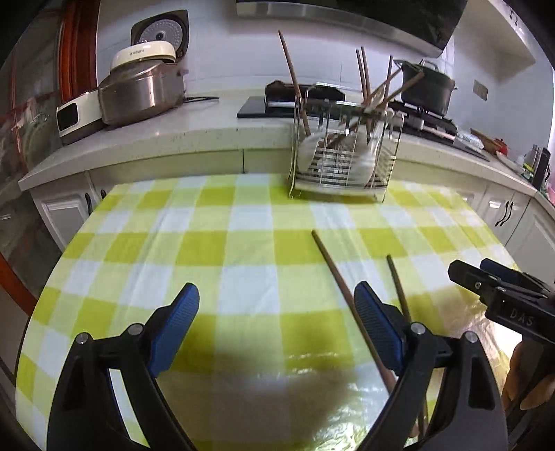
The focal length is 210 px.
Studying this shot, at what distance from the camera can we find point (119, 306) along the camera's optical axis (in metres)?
0.17

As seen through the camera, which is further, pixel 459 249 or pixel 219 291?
pixel 459 249

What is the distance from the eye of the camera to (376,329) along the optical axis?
3.22 inches

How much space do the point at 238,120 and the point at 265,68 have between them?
0.57m

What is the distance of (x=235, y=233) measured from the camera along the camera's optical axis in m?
0.26

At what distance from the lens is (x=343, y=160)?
0.931 feet

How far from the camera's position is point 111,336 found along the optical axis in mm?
141

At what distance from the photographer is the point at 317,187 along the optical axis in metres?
0.30

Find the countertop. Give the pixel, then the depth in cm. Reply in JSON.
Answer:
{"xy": [215, 139], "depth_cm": 32.1}

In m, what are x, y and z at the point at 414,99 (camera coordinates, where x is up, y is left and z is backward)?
(0.430, -0.458, -0.504)

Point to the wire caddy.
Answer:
(342, 153)

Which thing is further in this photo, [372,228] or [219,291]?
[372,228]

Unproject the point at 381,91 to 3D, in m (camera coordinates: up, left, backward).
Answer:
(0.193, -0.147, -0.229)

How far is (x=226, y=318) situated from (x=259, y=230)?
124 mm

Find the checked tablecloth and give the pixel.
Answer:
[486,333]

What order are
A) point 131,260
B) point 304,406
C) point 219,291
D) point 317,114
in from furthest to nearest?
point 317,114
point 131,260
point 219,291
point 304,406

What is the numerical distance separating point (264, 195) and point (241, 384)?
0.26m

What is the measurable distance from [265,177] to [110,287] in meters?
0.30

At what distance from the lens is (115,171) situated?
1.156 feet

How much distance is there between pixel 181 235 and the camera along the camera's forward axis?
10.09 inches
